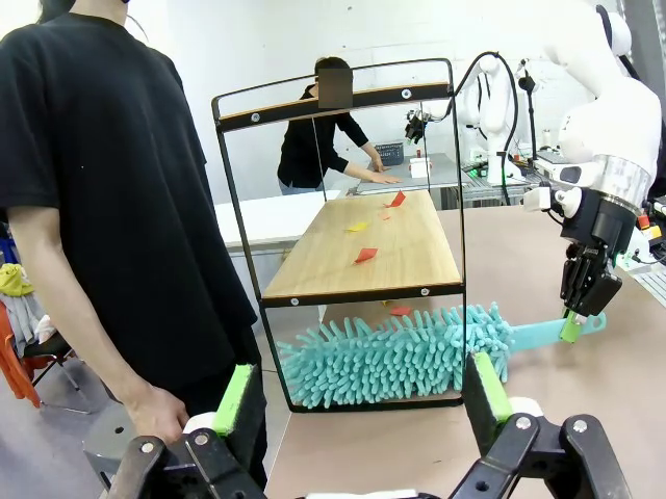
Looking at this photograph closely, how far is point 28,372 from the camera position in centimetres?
161.3

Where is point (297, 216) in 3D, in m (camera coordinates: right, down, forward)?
(-0.131, -0.135, 1.303)

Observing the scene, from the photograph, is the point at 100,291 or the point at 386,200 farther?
the point at 386,200

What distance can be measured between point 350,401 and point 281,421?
1.215m

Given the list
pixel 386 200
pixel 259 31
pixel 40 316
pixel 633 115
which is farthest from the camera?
pixel 259 31

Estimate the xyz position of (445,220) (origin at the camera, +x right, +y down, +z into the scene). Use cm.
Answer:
(30.5, -9.5, 100.2)

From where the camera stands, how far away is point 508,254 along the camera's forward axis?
74.7 centimetres

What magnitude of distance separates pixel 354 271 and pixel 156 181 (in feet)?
0.947

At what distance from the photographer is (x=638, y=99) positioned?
1.070ft

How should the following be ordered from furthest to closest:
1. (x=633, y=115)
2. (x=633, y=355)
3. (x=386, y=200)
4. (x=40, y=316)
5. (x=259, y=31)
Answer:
(x=259, y=31) → (x=40, y=316) → (x=386, y=200) → (x=633, y=355) → (x=633, y=115)

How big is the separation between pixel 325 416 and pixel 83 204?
38.4 centimetres

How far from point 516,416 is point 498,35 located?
3.763 m

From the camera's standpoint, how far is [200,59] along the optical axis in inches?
85.83

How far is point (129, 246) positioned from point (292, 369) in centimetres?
25.7

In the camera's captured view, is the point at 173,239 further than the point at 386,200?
No

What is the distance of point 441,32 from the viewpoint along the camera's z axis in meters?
2.941

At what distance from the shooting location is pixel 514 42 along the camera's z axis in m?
2.847

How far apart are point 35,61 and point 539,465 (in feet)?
1.771

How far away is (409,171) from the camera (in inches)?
83.21

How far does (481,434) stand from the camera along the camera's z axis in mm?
107

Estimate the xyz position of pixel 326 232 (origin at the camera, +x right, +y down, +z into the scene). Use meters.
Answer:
(-0.012, -0.033, 0.535)

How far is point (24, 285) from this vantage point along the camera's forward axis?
154.5 cm

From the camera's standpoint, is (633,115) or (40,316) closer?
(633,115)
